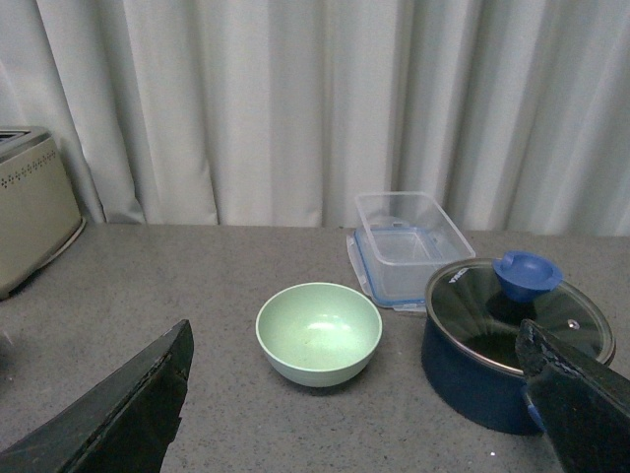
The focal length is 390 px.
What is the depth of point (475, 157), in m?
0.676
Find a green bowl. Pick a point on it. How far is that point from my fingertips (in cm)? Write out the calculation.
Where the fingertips would meet: pixel (346, 329), depth ≈ 10.0 cm
Green bowl: pixel (318, 329), depth ≈ 48.0 cm
Ahead = object depth - fingertip depth = 48.0 - 10.0 = 38.0 cm
Right of the fingertips ≈ -0.4 cm
Down from the fingertips ≈ 8.6 cm
Total distance = √(ahead² + right² + down²) = √(38.0² + (-0.4)² + 8.6²) = 39.0 cm
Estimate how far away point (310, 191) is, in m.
0.698
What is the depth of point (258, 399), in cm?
40.6
